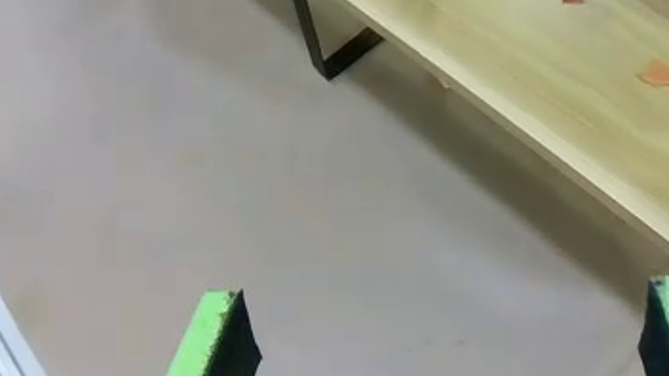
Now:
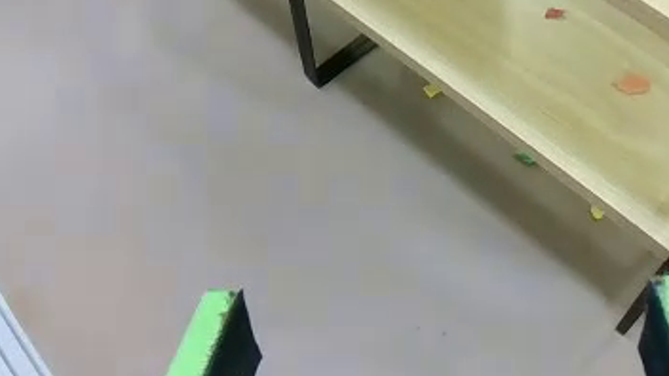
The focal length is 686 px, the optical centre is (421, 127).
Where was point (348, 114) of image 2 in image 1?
[359, 109]
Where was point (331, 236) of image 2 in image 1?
[339, 240]
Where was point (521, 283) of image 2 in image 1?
[541, 291]
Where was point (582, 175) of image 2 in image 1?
[601, 179]
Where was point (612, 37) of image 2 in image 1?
[637, 22]
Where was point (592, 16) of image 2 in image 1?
out of view
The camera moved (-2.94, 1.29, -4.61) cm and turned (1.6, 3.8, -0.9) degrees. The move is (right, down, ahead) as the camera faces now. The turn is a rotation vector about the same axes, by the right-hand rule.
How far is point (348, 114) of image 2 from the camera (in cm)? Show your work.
Match in image 1: (359, 109)
Lens distortion: small
Corrected for the turn = (359, 109) rotated by (-1.6, -3.8, 0.9) degrees = (313, 127)
Shift in x = 313 − 348 = -35 px
Pixels from centre = 313 − 421 = -108 px
Depth = (focal length × move right − pixels from centre × move ahead) / shift = (686 × (-2.94) − (-108) × (-4.61)) / (-35) = (-2016.84 − 497.88) / (-35) = -2514.72 / (-35) = 71.8 cm
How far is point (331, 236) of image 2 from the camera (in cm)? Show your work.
Match in image 1: (339, 240)
Lens distortion: small
Corrected for the turn = (339, 240) rotated by (-1.6, -3.8, 0.9) degrees = (290, 259)
Shift in x = 290 − 331 = -41 px
Pixels from centre = 290 − 421 = -131 px
Depth = (focal length × move right − pixels from centre × move ahead) / shift = (686 × (-2.94) − (-131) × (-4.61)) / (-41) = (-2016.84 − 603.91) / (-41) = -2620.75 / (-41) = 63.9 cm
